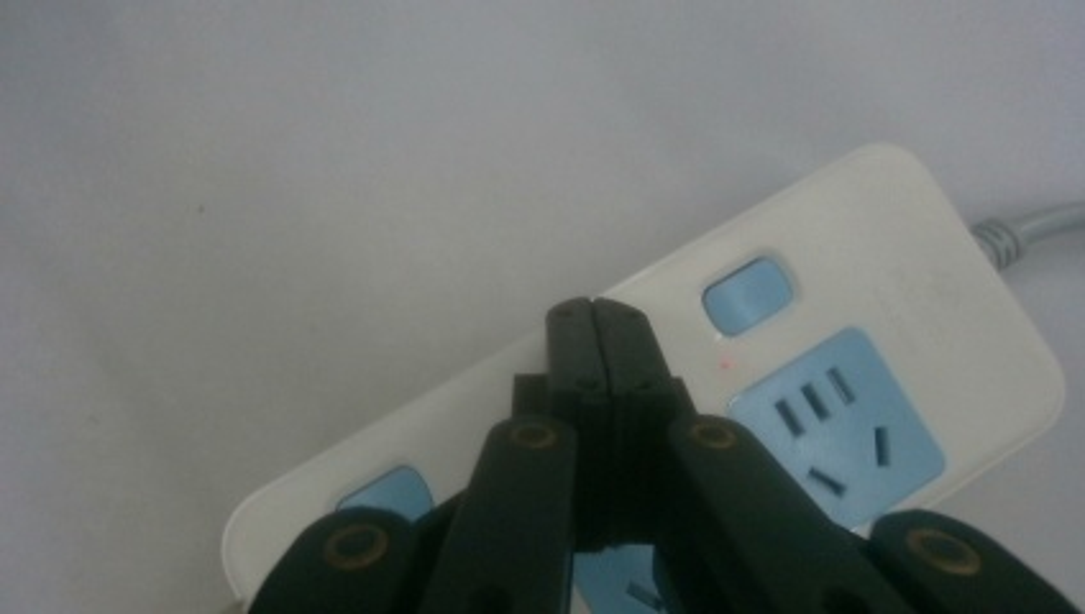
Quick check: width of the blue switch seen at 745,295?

1.1 cm.

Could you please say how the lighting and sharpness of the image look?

Dim and slightly blurry

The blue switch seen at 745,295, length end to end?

1.9 cm.

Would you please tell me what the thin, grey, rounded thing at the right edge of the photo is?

A power cord

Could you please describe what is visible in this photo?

A white power strip with blue sockets and blue switches lies at an angle on a plain, pale surface, with a grey cord leaving its right end. A dark robotic gripper with closed jaws reaches in from the bottom and covers part of the strip.

